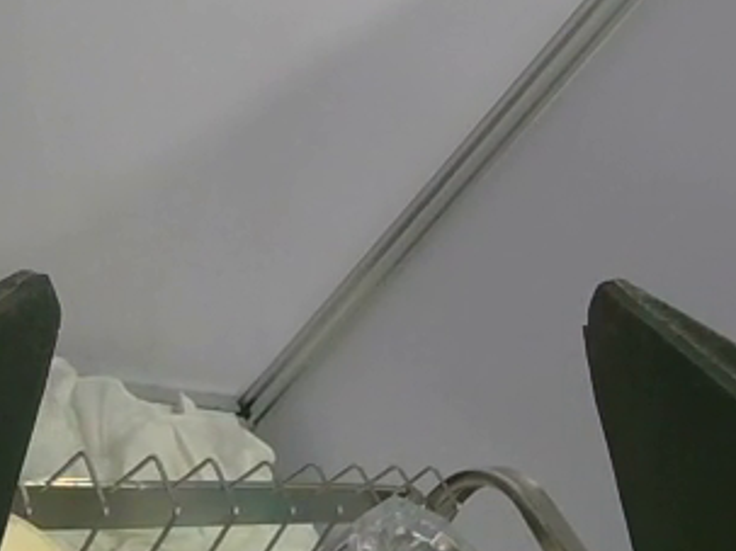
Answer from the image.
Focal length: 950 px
Along the viewing direction, how far away is pixel (285, 258) in millimeters? Answer: 1025
Quick one: depth of pixel (338, 134) in millimeters? Answer: 926
What's the z-distance of pixel (120, 399) from the camera in millimeters? Answer: 953
What's the camera depth reading for pixel (678, 49) in millimeters? Answer: 900
Distance of pixel (217, 263) relative to pixel (120, 399) in millimeters? Answer: 167
So how far away from us is pixel (261, 321) in this picture in millimeters? Answer: 1085
What depth would a depth sensor at the camera report for pixel (217, 263) in millimeters? Answer: 978
